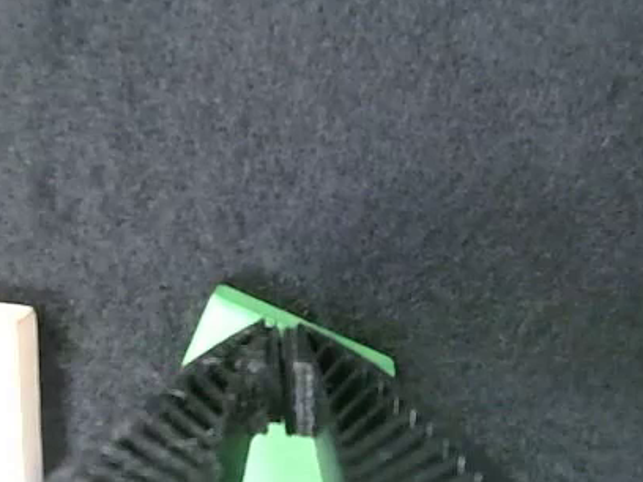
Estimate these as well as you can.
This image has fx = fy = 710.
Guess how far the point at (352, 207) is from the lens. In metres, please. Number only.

0.127

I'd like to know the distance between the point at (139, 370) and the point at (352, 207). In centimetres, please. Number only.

5.1

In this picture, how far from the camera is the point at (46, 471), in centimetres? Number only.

14.3

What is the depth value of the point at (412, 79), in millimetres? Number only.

121

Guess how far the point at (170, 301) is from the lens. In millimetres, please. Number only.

133

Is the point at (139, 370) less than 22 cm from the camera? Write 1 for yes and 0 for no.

1

